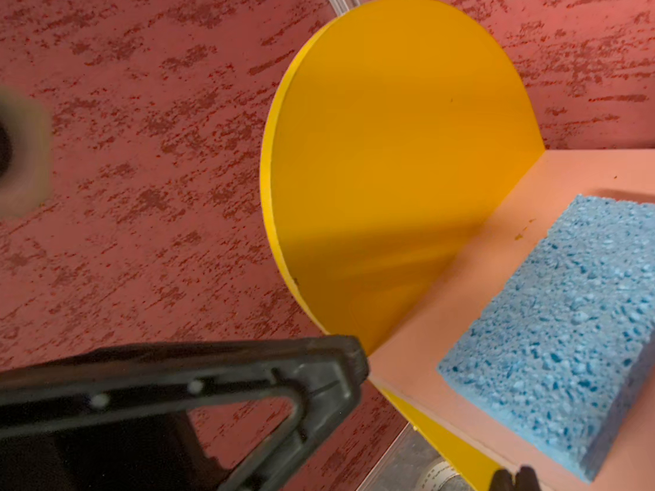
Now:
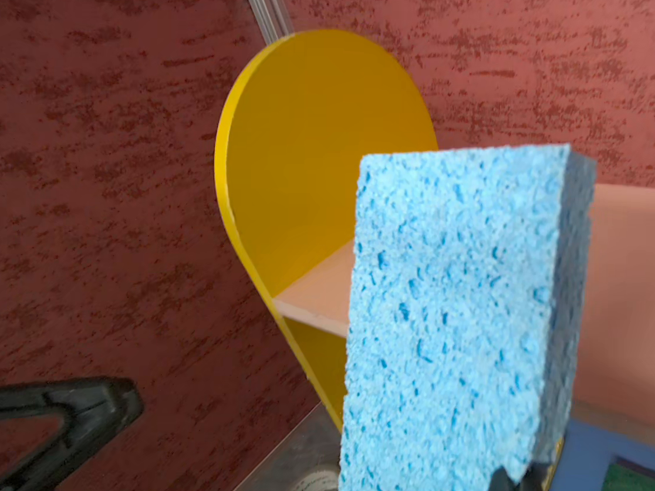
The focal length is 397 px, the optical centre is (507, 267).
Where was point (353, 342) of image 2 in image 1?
moved
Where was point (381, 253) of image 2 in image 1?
moved
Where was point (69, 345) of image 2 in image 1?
hidden
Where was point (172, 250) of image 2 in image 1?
hidden
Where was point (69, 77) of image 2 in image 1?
[173, 107]
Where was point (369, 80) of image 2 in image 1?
[440, 56]
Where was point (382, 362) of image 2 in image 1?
moved
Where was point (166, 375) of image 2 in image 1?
hidden
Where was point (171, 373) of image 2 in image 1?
hidden
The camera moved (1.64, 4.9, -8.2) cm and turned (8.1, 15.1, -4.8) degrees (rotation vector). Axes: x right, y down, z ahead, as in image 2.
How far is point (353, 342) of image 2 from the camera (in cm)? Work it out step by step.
Match in image 1: it moved, so can't triangulate
Depth by eye ≈ 12.6 cm
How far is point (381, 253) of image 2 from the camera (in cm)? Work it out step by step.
Match in image 1: it moved, so can't triangulate
Depth by eye ≈ 11.9 cm
